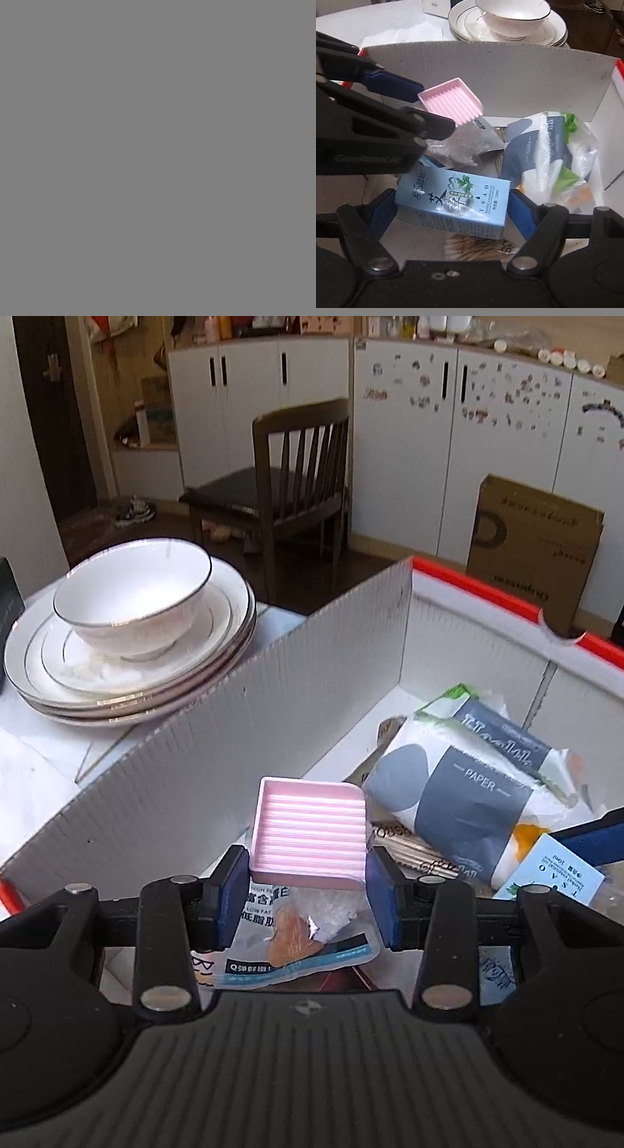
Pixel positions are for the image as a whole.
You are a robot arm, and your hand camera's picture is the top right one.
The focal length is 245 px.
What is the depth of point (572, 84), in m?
0.245
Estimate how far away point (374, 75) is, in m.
0.164
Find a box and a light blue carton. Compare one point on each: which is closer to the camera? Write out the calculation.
Box: at (557, 66), depth ~ 23.1 cm
Light blue carton: at (454, 206), depth ~ 12.7 cm
Comparison: 12.7 < 23.1
Closer to the camera: light blue carton
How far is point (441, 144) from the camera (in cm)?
22.6
